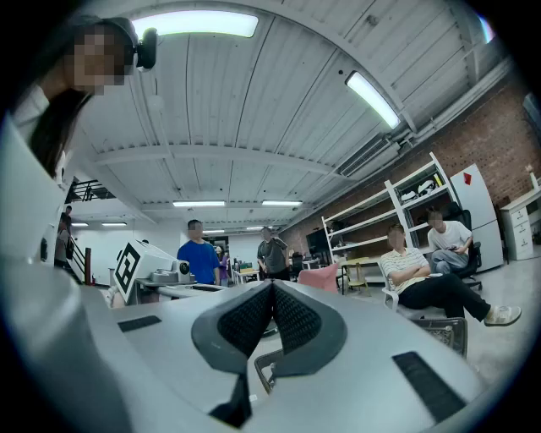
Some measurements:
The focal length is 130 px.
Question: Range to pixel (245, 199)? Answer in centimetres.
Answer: 386.9

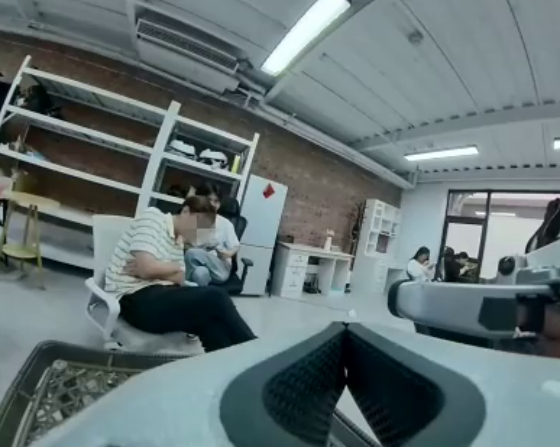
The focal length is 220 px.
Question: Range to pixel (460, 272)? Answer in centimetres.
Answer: 296.8

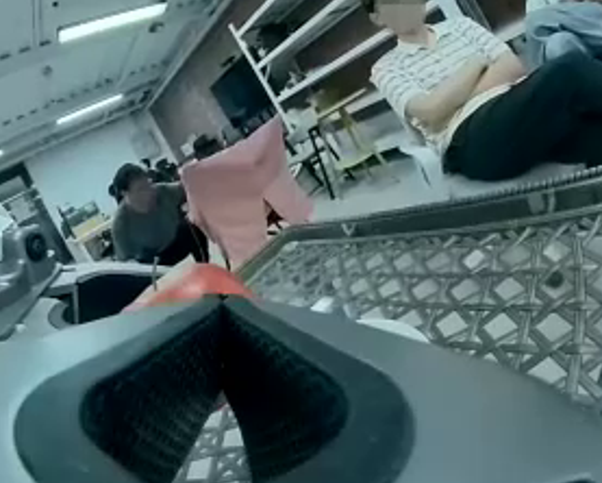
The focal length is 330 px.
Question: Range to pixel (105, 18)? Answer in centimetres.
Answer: 219.4

